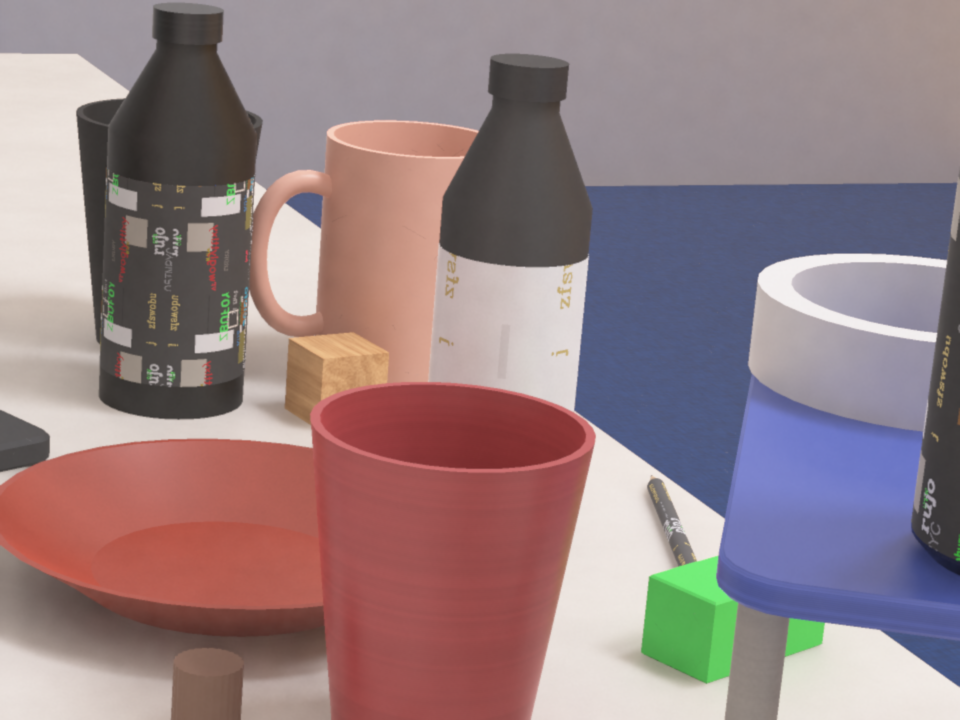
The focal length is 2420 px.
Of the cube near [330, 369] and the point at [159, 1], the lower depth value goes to the cube near [330, 369].
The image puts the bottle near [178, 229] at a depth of 40 inches.
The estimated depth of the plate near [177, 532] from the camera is 36 inches.
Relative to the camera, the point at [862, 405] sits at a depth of 25 inches.
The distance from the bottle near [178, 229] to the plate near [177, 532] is 7 inches.
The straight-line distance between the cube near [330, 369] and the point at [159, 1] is 142 inches.
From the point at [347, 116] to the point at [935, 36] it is 53 inches.
